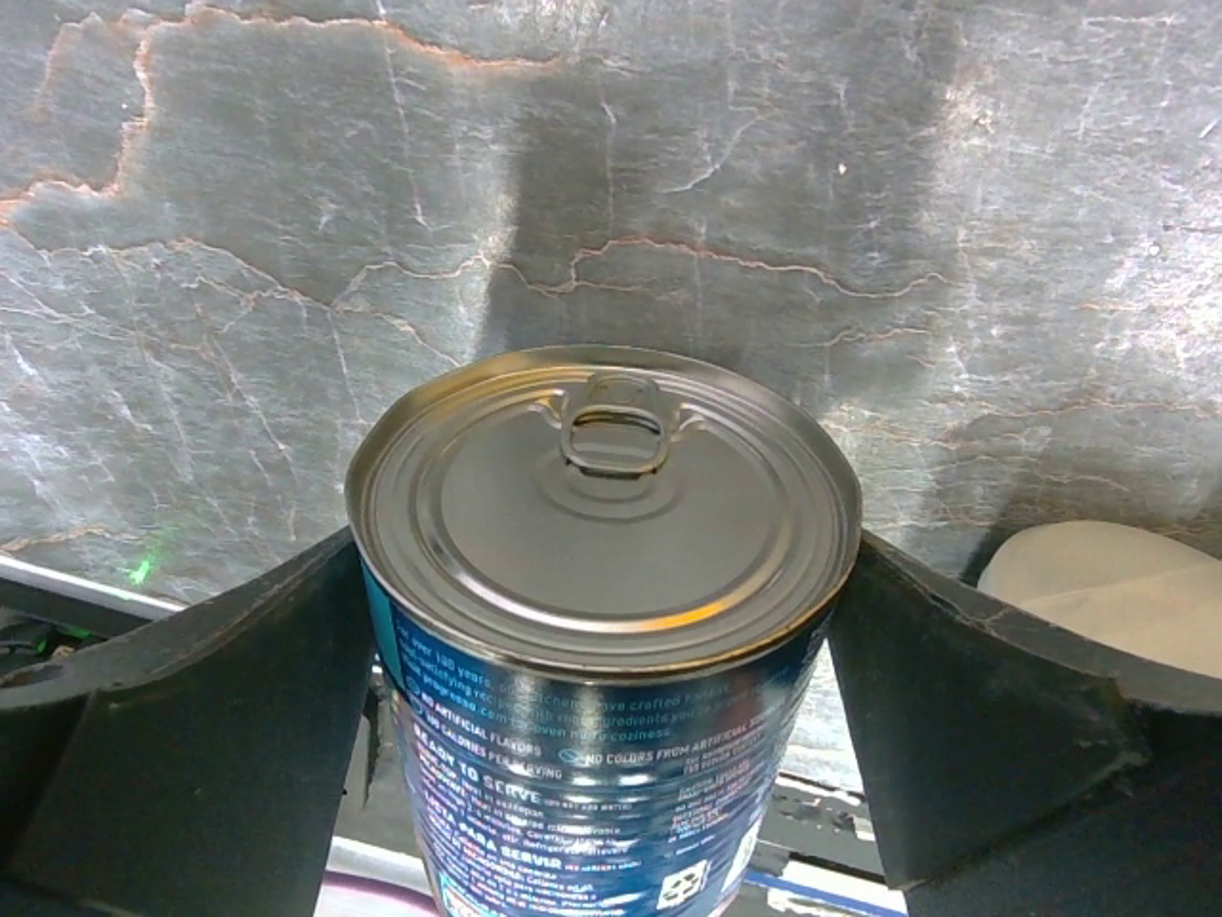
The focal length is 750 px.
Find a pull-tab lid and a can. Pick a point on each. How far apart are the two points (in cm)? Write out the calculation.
Pull-tab lid: pixel (579, 511), depth ≈ 11.7 cm
Can: pixel (608, 535), depth ≈ 11.3 cm
Gap in the image plane ≈ 0.6 cm
Depth gap = 11.7 - 11.3 = 0.4 cm
Distance = √(gap in the image plane² + depth gap²) = √(0.6² + 0.4²) = 0.7 cm
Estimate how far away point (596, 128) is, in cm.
13.6
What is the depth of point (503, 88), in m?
0.135
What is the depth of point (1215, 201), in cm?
12.7
